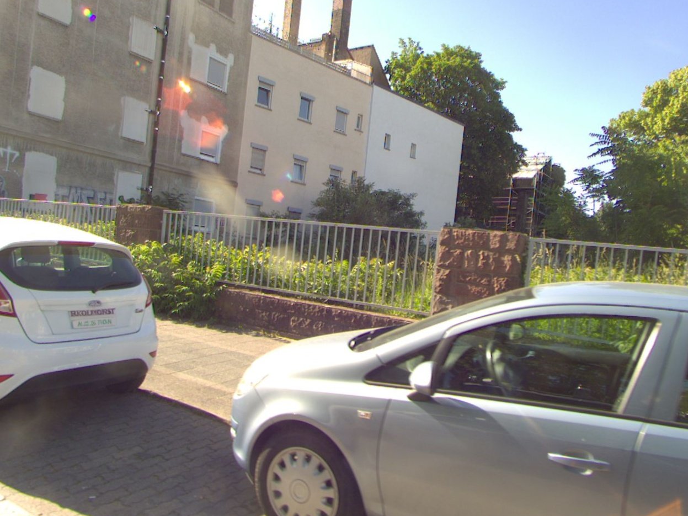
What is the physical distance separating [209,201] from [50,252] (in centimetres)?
2547

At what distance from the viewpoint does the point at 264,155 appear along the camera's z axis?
104 feet

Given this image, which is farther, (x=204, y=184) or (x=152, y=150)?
(x=204, y=184)

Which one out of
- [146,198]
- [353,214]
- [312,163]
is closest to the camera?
[353,214]

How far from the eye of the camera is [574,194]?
69.2ft

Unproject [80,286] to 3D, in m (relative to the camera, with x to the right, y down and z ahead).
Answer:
(-1.92, 0.20, 3.98)

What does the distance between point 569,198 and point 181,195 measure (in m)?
18.0

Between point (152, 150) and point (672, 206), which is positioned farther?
point (152, 150)

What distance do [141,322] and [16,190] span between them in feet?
65.4

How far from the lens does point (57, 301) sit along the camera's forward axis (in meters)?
3.83

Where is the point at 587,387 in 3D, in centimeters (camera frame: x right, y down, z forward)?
(154, 78, 341)

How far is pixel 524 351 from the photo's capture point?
3.56 metres

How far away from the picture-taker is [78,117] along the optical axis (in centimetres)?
2269

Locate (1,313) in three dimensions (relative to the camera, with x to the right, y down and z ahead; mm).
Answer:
(-2314, 362, 3681)

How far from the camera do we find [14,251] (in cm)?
384

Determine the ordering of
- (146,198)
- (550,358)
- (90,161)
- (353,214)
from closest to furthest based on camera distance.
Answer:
(550,358) < (353,214) < (90,161) < (146,198)

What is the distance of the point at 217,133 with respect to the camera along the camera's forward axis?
2889 cm

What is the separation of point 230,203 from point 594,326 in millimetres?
28927

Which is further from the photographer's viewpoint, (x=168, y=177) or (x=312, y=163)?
(x=312, y=163)

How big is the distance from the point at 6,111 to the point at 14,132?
73 centimetres

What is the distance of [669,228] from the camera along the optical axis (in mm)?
15833

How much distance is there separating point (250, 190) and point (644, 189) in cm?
2040

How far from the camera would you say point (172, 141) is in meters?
26.6
